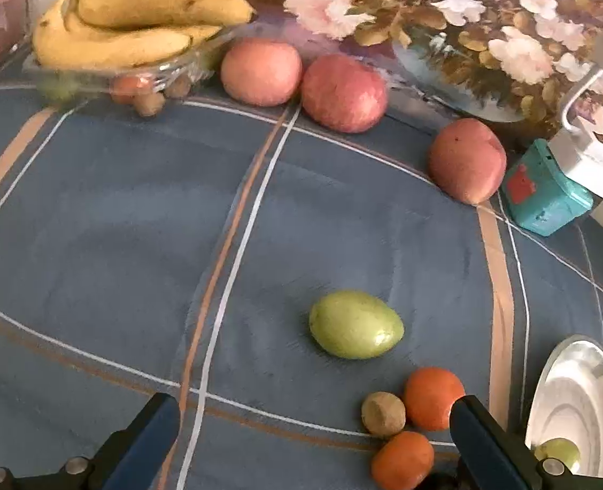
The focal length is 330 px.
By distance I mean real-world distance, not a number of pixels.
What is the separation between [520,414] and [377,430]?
139 mm

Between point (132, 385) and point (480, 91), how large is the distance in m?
0.399

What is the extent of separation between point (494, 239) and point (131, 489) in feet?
1.062

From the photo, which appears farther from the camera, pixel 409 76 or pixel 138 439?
pixel 409 76

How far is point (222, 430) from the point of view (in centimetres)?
14.5

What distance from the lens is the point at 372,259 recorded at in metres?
0.222

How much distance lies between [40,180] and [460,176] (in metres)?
0.346

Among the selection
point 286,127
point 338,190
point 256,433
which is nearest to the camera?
point 256,433

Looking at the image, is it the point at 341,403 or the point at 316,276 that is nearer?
the point at 341,403

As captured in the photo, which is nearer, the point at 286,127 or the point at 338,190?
the point at 338,190

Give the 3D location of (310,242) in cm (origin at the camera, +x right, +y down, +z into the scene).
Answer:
(0.6, -0.2, 21.7)

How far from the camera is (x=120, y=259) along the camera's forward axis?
178 mm

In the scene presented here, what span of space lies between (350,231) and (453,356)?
0.373ft

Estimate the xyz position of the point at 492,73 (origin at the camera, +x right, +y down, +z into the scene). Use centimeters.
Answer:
(19.7, -19.3, 27.2)

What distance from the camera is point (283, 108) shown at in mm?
289

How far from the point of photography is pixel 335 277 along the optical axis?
20.8 centimetres

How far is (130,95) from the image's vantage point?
22.9 cm

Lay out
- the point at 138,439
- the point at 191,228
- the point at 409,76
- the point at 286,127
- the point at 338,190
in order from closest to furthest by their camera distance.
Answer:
1. the point at 138,439
2. the point at 191,228
3. the point at 338,190
4. the point at 286,127
5. the point at 409,76

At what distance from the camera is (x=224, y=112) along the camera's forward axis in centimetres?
26.7

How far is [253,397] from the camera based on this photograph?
15.8cm

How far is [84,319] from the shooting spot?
15.4 cm

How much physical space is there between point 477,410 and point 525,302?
0.223 m

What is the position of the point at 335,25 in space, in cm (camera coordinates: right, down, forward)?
(3.1, -22.3, 27.6)
